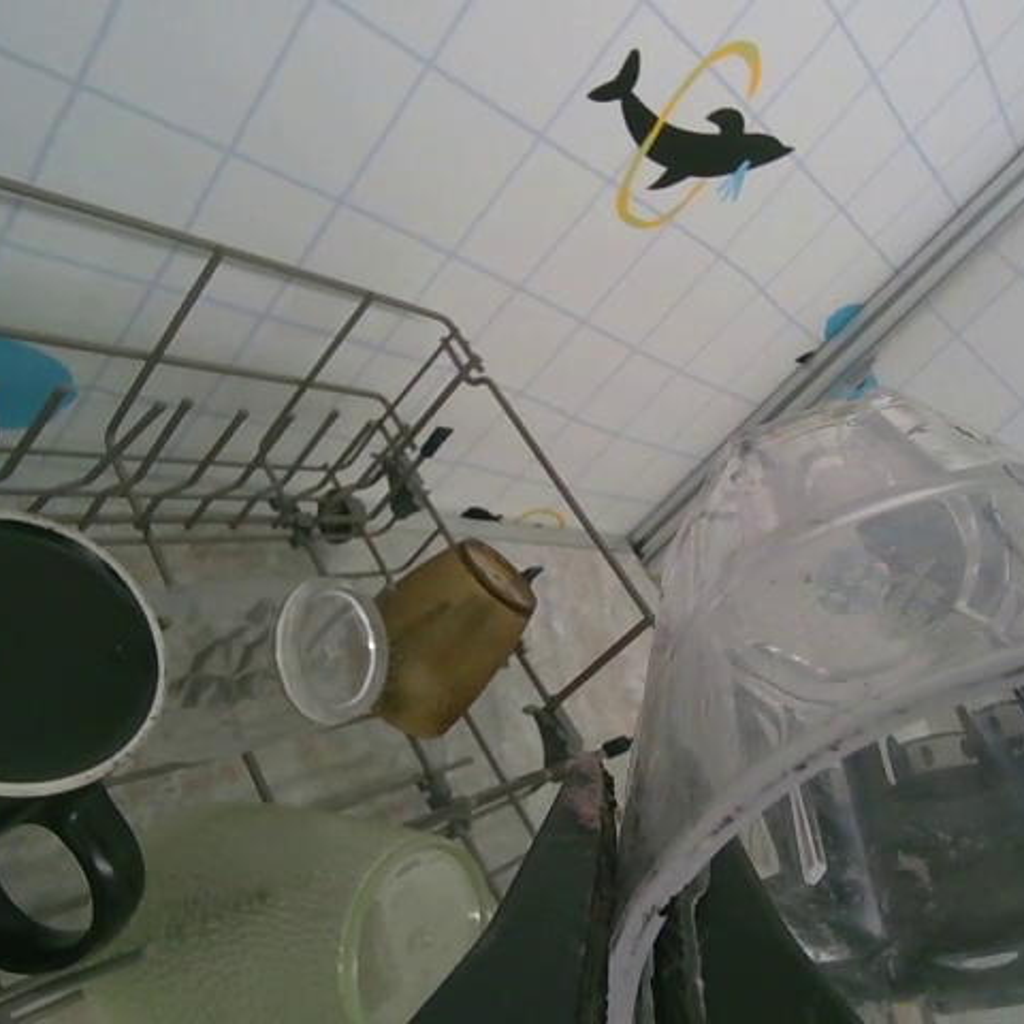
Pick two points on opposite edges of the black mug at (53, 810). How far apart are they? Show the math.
True size ≈ 12.6 cm
Edges: (53, 523), (53, 969)
Size in pixels = 969 − 523 = 446 px
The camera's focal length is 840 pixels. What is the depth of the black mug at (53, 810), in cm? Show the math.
Depth = focal length × true size ÷ size in pixels = 840 × 12.6 ÷ 446 = 23.7 cm
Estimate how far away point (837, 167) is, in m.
0.625
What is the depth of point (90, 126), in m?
0.347
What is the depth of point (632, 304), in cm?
62.7
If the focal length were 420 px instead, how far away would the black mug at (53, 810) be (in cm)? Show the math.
Depth = focal length × true size ÷ size in pixels = 420 × 12.6 ÷ 446 = 11.9 cm
